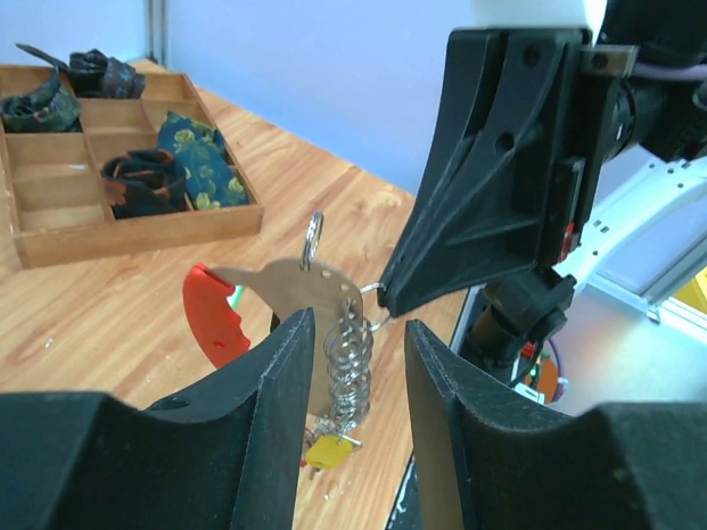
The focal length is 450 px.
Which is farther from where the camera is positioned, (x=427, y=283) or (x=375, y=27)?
(x=375, y=27)

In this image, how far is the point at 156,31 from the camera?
83.6cm

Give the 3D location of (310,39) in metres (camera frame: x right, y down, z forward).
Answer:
(-0.073, -0.379, 0.748)

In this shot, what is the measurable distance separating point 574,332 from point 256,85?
0.69 meters

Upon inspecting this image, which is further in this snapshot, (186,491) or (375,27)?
(375,27)

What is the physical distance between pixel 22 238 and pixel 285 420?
0.46 metres

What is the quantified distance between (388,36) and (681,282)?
2.032ft

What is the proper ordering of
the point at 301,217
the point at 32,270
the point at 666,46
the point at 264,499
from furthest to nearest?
the point at 301,217 > the point at 32,270 > the point at 666,46 > the point at 264,499

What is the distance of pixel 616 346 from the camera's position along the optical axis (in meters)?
0.65

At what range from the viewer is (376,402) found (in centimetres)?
46.9

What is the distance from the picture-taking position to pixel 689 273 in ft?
2.31

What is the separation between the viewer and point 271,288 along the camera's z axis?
185 mm

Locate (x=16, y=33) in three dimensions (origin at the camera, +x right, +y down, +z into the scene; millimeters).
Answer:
(-475, -327, 631)

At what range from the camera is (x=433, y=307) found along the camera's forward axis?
0.59 metres

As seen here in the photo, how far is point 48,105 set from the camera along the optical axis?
54.7 centimetres

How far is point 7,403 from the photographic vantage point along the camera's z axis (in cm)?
3.5

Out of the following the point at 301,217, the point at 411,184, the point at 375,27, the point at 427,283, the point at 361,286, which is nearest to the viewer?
the point at 427,283

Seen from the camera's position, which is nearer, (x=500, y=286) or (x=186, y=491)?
(x=186, y=491)

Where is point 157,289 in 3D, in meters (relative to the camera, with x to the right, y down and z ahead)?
(-0.215, 0.027, 0.488)

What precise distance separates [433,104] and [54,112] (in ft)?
1.76

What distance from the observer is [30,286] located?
1.468 ft

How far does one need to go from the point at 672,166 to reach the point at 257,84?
0.68 meters

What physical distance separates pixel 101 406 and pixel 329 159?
0.76 m
